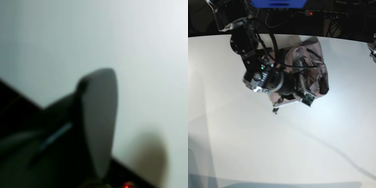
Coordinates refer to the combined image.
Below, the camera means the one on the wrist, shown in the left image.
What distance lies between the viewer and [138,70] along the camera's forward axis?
0.541 feet

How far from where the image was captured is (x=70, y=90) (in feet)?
0.550

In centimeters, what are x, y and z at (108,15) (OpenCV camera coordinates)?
(1.0, -4.9, 17.1)

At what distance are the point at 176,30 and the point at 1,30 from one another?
10.4 cm

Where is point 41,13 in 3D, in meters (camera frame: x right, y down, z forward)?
(-0.029, -0.048, 0.176)

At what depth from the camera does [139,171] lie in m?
0.157

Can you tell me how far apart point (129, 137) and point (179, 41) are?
6.9cm

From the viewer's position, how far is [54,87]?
16.9 centimetres

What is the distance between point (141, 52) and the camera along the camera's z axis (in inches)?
6.54

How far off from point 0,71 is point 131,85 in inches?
2.95

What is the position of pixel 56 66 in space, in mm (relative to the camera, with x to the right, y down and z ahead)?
(-20, -16, 171)

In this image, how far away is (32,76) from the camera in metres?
0.172

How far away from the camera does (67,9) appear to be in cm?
17.5

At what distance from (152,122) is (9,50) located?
0.094m

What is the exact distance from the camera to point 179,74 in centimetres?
16.2

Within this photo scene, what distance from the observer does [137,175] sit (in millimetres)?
160

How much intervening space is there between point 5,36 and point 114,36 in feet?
0.206
